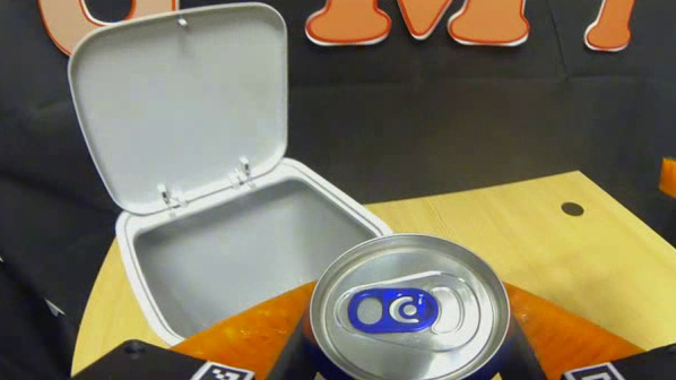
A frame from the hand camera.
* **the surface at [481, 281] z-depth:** 11.2cm
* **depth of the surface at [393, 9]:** 45.8cm
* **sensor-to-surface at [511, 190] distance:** 79.1cm
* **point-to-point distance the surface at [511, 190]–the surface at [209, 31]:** 75.3cm
